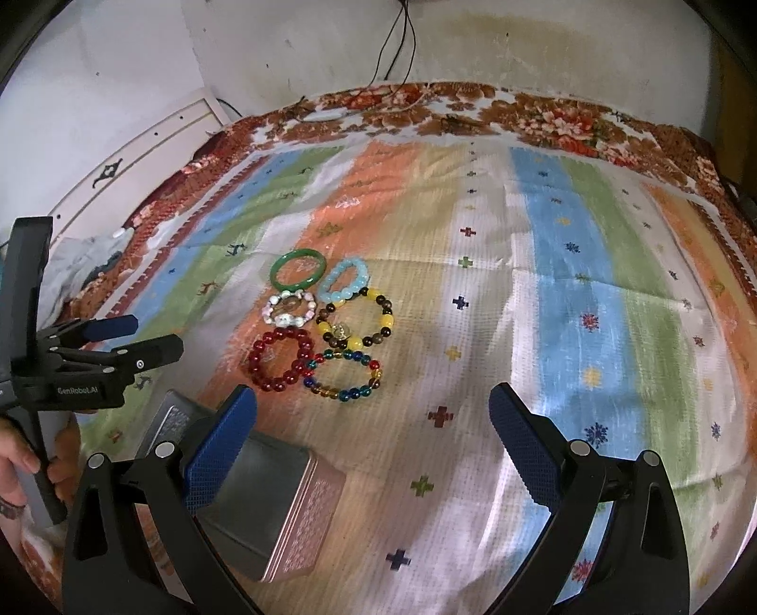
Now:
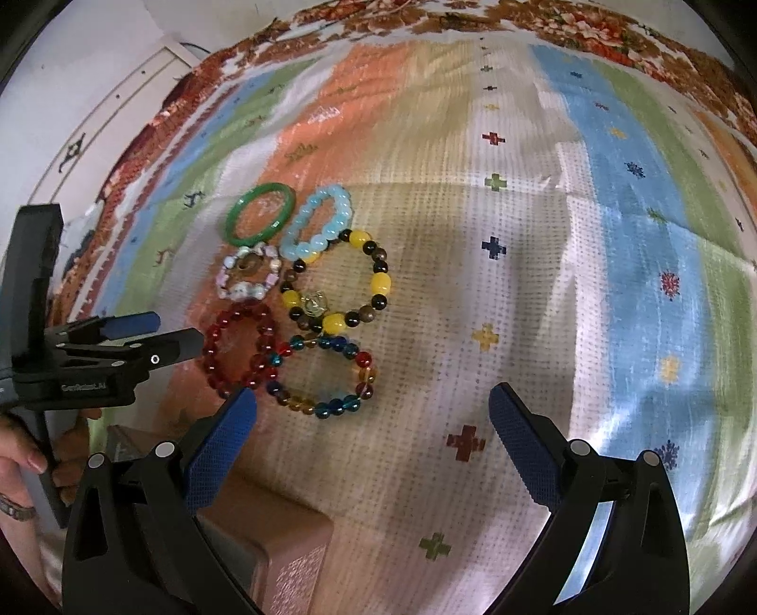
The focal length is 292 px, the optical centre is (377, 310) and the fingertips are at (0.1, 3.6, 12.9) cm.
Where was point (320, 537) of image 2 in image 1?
[336, 484]
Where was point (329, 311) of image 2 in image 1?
[351, 336]
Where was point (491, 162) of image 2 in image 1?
[464, 248]
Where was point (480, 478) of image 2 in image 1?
[451, 437]
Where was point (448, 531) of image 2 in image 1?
[431, 473]
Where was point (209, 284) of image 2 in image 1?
[255, 313]
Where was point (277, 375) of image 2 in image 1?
[312, 374]
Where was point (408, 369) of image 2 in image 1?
[403, 372]
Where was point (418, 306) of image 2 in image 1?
[410, 336]
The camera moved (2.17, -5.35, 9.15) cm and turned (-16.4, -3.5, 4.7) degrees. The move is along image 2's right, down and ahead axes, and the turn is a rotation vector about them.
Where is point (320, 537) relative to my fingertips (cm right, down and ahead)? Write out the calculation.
In image 1: (336, 484)
Lens distortion: too large to triangulate
Estimated depth ≈ 11.6 cm
Right of the camera ≈ -3.0 cm
Down from the camera ≈ 11.9 cm
Offset = (right, down, depth) − fingertips = (-3.0, 11.9, 11.6) − (0.1, 3.6, 12.9) = (-3.1, 8.3, -1.3) cm
Would the fingertips close on that exact spot? no
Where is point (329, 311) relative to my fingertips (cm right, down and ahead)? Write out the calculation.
In image 1: (351, 336)
Lens distortion: small
Without the rotation = (351, 336) rotated by (16.4, 3.5, -4.7) degrees = (368, 253)
Shift in y = 253 − 311 = -58 px
Pixels from centre = 253 − 310 = -57 px
Depth = (focal length × move down − pixels from centre × move ahead) / shift = (292 × (-5.35) − (-57) × 9.15) / (-58) = (-1562.2 − (-521.55)) / (-58) = -1040.65 / (-58) = 17.9 cm
Right of the camera = (x − centre x) × depth / focal length = (329 − 377) × 17.9 / 292 = -2.9 cm
Down from the camera = (y − centre y) × depth / focal length = (311 − 310) × 17.9 / 292 = 0.1 cm
Offset = (right, down, depth) − fingertips = (-2.9, 0.1, 17.9) − (0.1, 3.6, 12.9) = (-3.0, -3.5, 5.0) cm
Would the fingertips close on that exact spot? no
